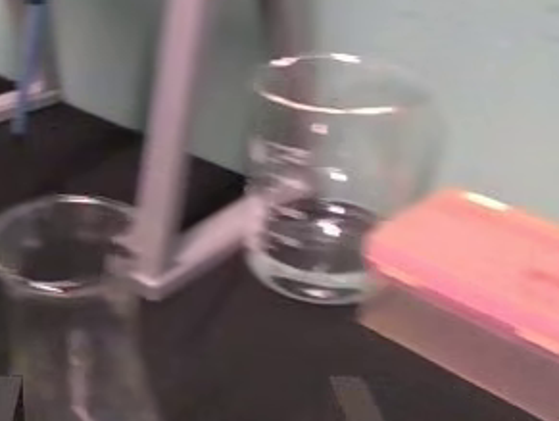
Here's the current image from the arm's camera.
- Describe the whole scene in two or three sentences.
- A clear glass beaker with white markings stands on a black surface in front of a pale greenish wall, with another open glass vessel at the lower left. A light-coloured metal frame stands between them, and a box-like object with a pinkish-orange top is on the right. The image is somewhat blurry, and dark gripper tips show along the bottom edge.
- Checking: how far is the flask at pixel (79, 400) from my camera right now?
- I'd estimate 204 millimetres.
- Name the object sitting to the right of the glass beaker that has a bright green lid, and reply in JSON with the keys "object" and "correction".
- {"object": "box-like container", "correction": "Its lid is pinkish orange, not bright green."}
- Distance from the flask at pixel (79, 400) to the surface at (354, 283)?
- I get 243 millimetres.
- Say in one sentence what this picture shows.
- Two clear glass vessels stand on a black surface near a pale metal frame and a box-like object with a pinkish-orange top.
